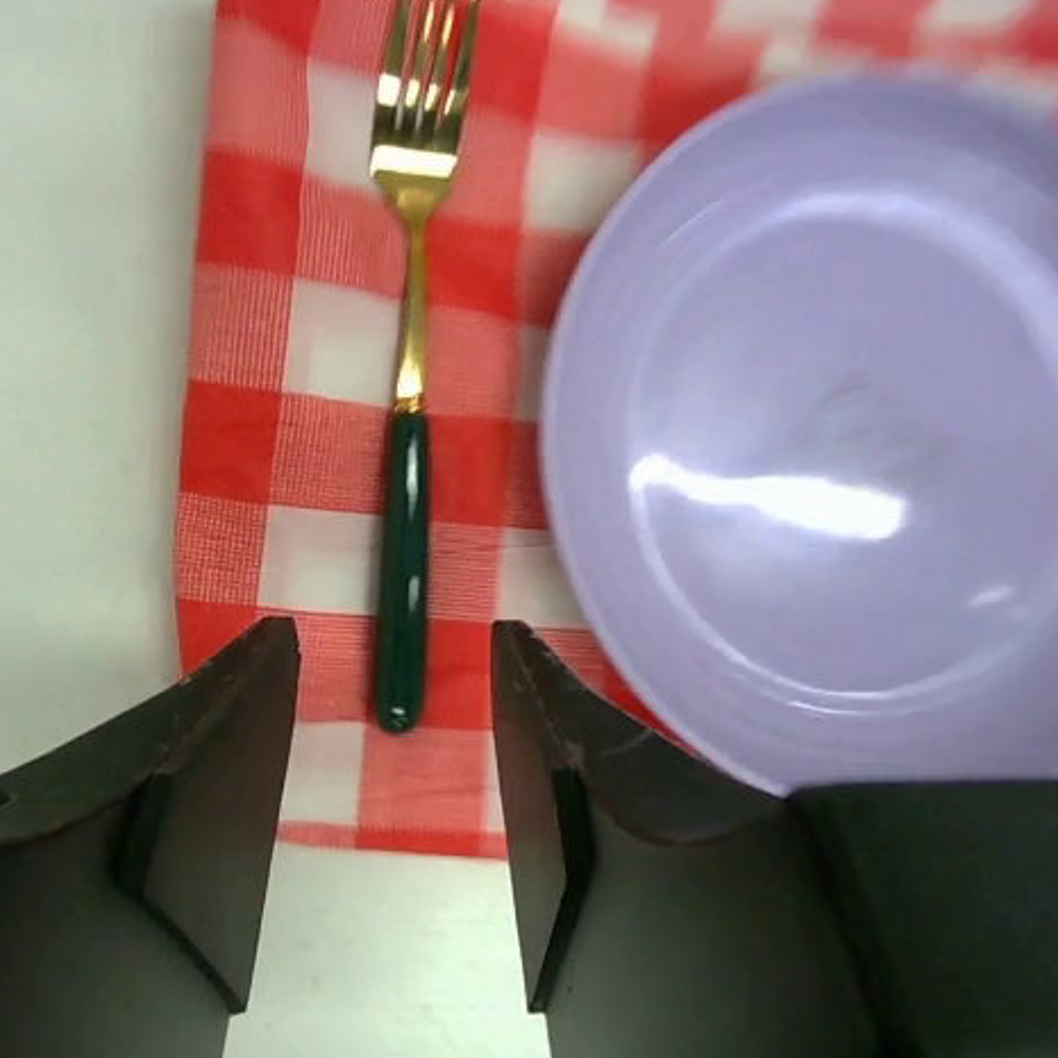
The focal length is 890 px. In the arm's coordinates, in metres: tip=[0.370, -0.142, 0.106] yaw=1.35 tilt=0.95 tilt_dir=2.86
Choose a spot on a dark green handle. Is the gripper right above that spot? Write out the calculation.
Dark green handle: at (400, 659)
Where the gripper would land: (390, 624)
Gap right in the image ≈ 0.002 m
Gap up in the image ≈ -0.009 m
Image right, in the arm's axes = (cos(yaw), sin(yaw)) = (cos(1.35), sin(1.35)) = (0.219, 0.976)
Image up, in the arm's axes = (-sin(yaw), cos(yaw)) = (-0.976, 0.219)
Move = gap right * image right + gap up * image up = 0.002 * (0.219, 0.976) + (-0.009) * (-0.976, 0.219) = (0.009, 0.000) m
Target = tip + move = (0.370, -0.142) + (0.009, 0.000) = (0.379, -0.142) m
Length of the move = sqrt(0.009^2 + 0.000^2) = 0.009 m
Lined up (within 0.02 m)? 0.009 < 0.02, so yes
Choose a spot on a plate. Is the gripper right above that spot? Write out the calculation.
Plate: at (850, 416)
Where the gripper would land: (390, 624)
Gap right in the image ≈ 0.133 m
Gap up in the image ≈ 0.059 m
Image right, in the arm's axes = (cos(yaw), sin(yaw)) = (cos(1.35), sin(1.35)) = (0.219, 0.976)
Image up, in the arm's axes = (-sin(yaw), cos(yaw)) = (-0.976, 0.219)
Move = gap right * image right + gap up * image up = 0.133 * (0.219, 0.976) + 0.059 * (-0.976, 0.219) = (-0.028, 0.143) m
Target = tip + move = (0.370, -0.142) + (-0.028, 0.143) = (0.342, 0.001) m
Length of the move = sqrt((-0.028)^2 + 0.143^2) = 0.146 m
Lined up (within 0.02 m)? 0.146 >= 0.02, so no
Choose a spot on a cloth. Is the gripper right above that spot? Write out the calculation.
Cloth: at (598, 73)
Where the gripper would land: (390, 624)
Gap right in the image ≈ 0.057 m
Gap up in the image ≈ 0.151 m
Image right, in the arm's axes = (cos(yaw), sin(yaw)) = (cos(1.35), sin(1.35)) = (0.219, 0.976)
Image up, in the arm's axes = (-sin(yaw), cos(yaw)) = (-0.976, 0.219)
Move = gap right * image right + gap up * image up = 0.057 * (0.219, 0.976) + 0.151 * (-0.976, 0.219) = (-0.135, 0.089) m
Target = tip + move = (0.370, -0.142) + (-0.135, 0.089) = (0.235, -0.053) m
Length of the move = sqrt((-0.135)^2 + 0.089^2) = 0.162 m
Lined up (within 0.02 m)? 0.162 >= 0.02, so no
